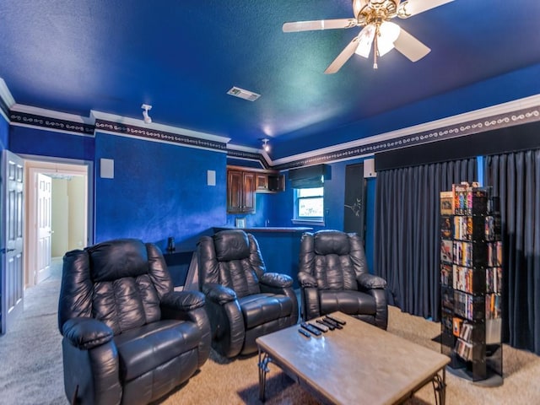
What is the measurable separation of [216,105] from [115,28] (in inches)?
62.3

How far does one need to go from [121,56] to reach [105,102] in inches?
51.1

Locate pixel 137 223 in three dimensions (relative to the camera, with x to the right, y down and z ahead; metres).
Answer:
(-2.12, 0.33, 4.06)

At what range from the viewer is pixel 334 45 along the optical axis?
2219mm

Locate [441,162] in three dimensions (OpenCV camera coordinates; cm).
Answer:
(221, -52, 326)

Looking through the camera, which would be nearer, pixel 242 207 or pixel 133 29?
pixel 133 29

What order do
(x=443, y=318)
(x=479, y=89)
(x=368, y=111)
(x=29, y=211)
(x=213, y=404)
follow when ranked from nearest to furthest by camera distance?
(x=213, y=404), (x=443, y=318), (x=479, y=89), (x=368, y=111), (x=29, y=211)

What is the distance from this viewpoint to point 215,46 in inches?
88.3

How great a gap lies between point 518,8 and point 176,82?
302cm

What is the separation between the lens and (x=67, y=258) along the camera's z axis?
213 centimetres

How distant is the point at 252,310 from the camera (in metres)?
2.40

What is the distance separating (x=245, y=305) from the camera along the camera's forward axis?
8.07ft

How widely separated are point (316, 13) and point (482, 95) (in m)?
2.32

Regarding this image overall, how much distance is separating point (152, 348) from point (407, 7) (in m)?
2.71

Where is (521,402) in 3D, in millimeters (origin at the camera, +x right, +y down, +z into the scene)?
(1852, 1474, 1864)

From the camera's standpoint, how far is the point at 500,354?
2.17 metres

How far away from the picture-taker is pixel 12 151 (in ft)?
11.7

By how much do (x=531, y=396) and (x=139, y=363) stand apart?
114 inches

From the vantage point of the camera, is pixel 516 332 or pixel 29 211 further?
pixel 29 211

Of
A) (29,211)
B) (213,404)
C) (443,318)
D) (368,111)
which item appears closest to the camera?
(213,404)

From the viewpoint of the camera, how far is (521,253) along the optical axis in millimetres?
2664

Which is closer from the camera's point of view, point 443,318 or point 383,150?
point 443,318

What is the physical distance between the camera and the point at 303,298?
286 cm
